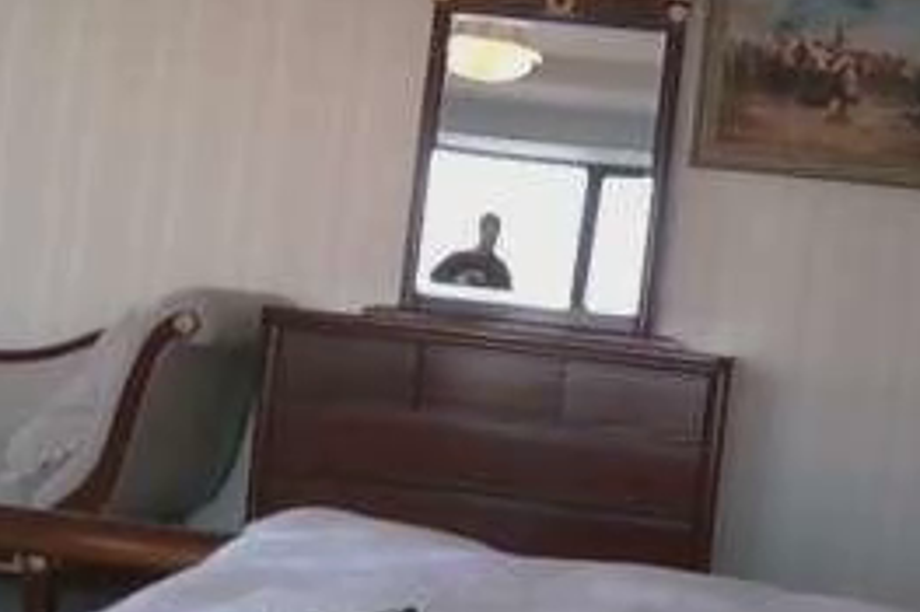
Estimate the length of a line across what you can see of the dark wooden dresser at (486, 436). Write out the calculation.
Physical span ≈ 111.2 cm
Opposite edges: (260, 411), (719, 462)
Apparent span = √((719 - 260)² + (462 - 411)²) = 462 px
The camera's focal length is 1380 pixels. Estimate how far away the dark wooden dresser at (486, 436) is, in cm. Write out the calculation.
Distance = focal length × physical span / apparent span = 1380 × 111.2 / 462 = 332.2 cm
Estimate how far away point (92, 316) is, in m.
3.81
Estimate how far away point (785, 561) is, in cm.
371.6
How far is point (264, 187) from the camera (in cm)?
379.0
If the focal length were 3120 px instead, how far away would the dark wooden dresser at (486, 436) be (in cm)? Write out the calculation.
Distance = focal length × physical span / apparent span = 3120 × 111.2 / 462 = 751.0 cm
